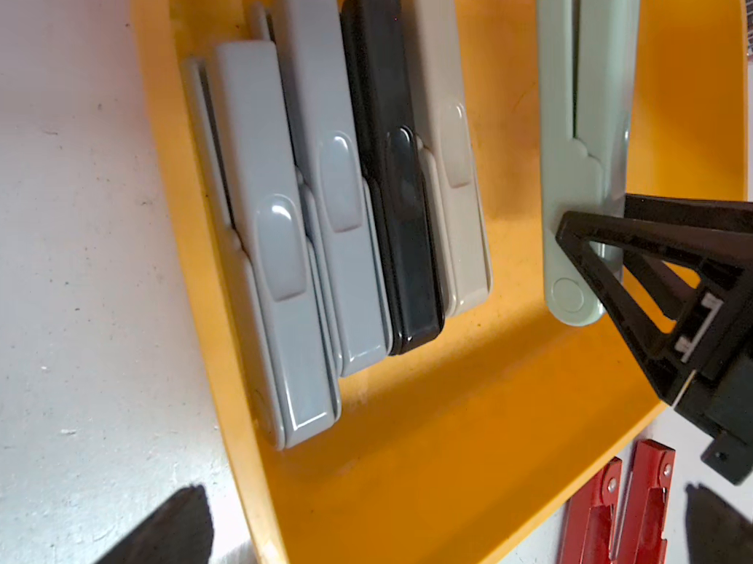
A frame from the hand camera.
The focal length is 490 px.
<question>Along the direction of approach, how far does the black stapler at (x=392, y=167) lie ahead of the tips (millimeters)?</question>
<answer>Looks like 124 millimeters.</answer>
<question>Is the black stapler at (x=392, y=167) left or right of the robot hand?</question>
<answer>Easy: left.</answer>
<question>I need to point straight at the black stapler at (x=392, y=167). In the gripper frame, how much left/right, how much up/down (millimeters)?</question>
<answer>Move the gripper 18 millimeters left and 24 millimeters up.</answer>
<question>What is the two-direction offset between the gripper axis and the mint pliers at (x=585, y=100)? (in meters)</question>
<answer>To center the mint pliers at (x=585, y=100) on the tool axis, the gripper moves 0.063 meters right and 0.044 meters up.</answer>
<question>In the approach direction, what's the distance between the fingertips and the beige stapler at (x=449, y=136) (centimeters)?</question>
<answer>About 14.5 centimeters.</answer>
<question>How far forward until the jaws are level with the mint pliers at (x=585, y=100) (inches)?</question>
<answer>About 5.8 inches.</answer>
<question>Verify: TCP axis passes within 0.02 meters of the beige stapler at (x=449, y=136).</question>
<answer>Nope</answer>
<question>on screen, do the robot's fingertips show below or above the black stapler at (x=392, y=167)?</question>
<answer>The robot's fingertips appear below the black stapler at (x=392, y=167) in the picture.</answer>
